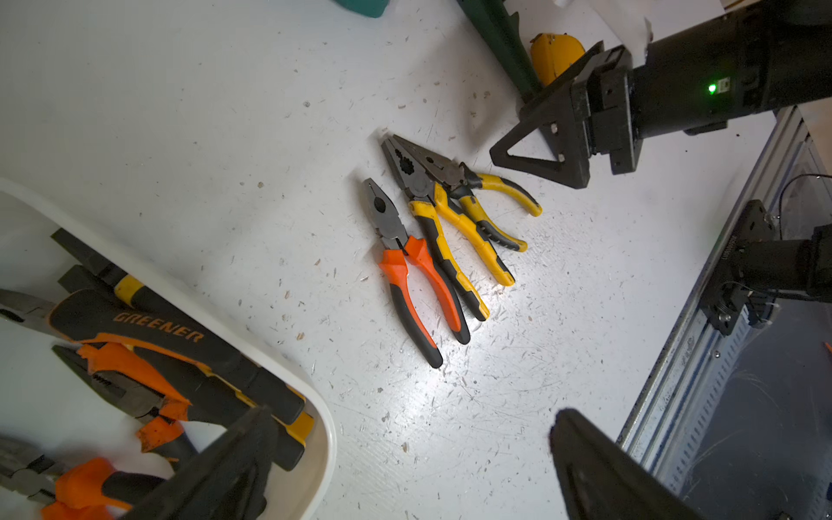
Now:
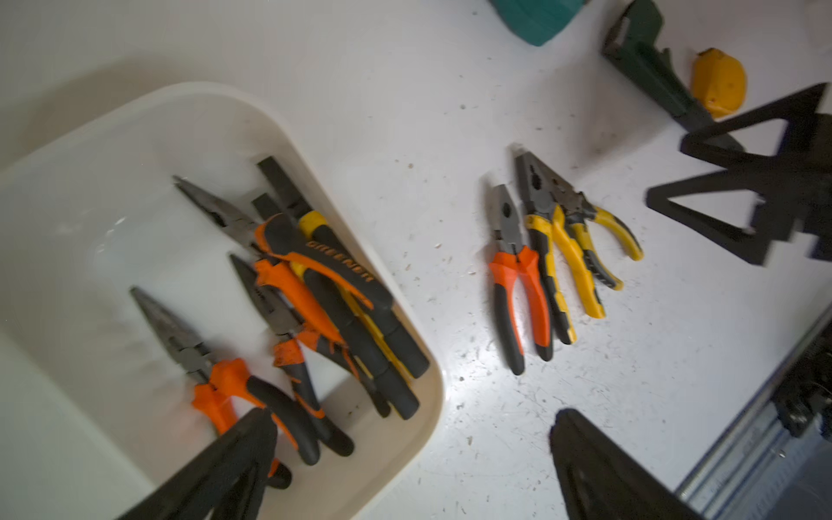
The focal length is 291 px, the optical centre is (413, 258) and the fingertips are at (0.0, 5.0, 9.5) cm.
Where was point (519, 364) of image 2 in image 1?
[435, 357]
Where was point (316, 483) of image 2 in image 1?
out of view
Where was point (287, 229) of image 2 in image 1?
[87, 308]
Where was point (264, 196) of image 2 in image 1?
[73, 271]
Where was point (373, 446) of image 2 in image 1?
[281, 499]
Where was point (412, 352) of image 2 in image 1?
[281, 396]
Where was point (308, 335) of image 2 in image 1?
[173, 407]
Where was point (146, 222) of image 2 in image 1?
out of view
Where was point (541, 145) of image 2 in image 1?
[409, 123]
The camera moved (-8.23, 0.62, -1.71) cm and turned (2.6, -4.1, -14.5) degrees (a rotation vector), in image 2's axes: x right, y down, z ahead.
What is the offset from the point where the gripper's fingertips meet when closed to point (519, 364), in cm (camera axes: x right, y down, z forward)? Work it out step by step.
Match in image 1: (435, 357)
Lens distortion: small
Without the rotation = (435, 357) rotated by (-2.6, 4.1, 14.5) degrees = (429, 377)
Disparity in x = 429 - 519 = -90 px
Pixels from centre = 429 - 413 = 16 px
Depth = (focal length * move right - pixels from centre * move ahead) / disparity = (291 * (-8.23) - 16 * (-1.71)) / (-90) = (-2394.93 - (-27.36)) / (-90) = -2367.57 / (-90) = 26.3 cm
Right of the camera ~ 9.5 cm
Down from the camera ~ 9.0 cm
Offset = (right, down, depth) - fingertips = (9.5, 9.0, 26.3) - (0.0, 5.0, 9.5) = (9.5, 4.0, 16.8) cm
Between the fingers? no
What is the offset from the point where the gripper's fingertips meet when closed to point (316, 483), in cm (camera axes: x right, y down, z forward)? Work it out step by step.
Match in image 1: out of view, so can't triangulate
Depth ~ 20.9 cm
Right of the camera ~ -7.0 cm
Down from the camera ~ 15.2 cm
Offset = (right, down, depth) - fingertips = (-7.0, 15.2, 20.9) - (0.0, 5.0, 9.5) = (-7.0, 10.2, 11.4) cm
Between the fingers? no
